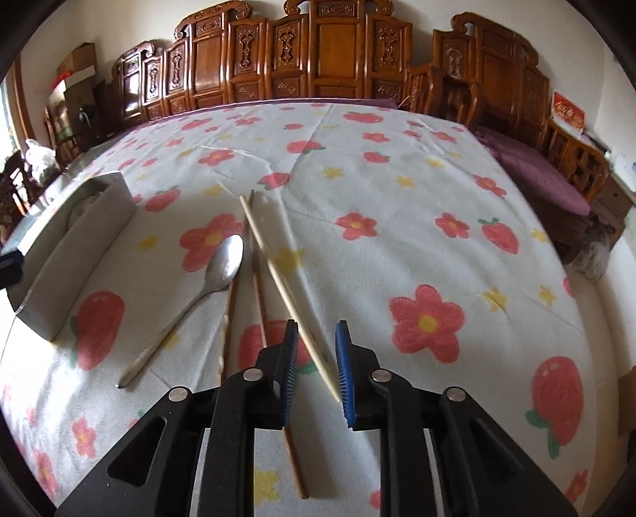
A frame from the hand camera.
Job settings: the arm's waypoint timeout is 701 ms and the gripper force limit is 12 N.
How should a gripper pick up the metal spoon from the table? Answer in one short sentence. Grip it gently across the middle of its handle and lift it straight up.
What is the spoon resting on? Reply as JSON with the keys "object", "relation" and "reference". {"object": "spoon", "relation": "on", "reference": "tablecloth"}
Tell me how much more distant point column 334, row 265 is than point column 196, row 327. 0.030 m
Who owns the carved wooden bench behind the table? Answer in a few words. Can't tell from the photo.
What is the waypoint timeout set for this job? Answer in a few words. 701 ms
